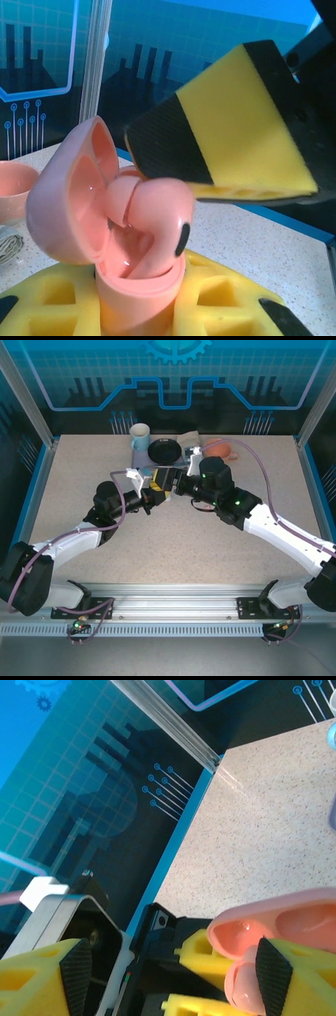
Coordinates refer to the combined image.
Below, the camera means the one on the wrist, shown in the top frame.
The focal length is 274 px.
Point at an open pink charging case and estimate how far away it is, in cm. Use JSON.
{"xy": [66, 203], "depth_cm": 6.4}
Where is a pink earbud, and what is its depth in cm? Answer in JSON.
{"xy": [154, 210], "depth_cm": 6.9}
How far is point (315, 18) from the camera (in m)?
0.536
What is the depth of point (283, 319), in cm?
6.3
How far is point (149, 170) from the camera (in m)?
0.071
